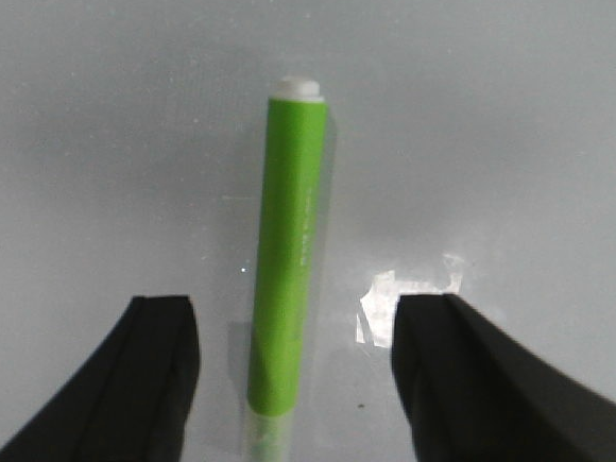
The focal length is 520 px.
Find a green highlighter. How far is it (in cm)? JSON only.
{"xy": [296, 117], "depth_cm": 13.0}
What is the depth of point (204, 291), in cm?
16.1
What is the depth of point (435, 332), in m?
0.10
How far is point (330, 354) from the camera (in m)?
0.16
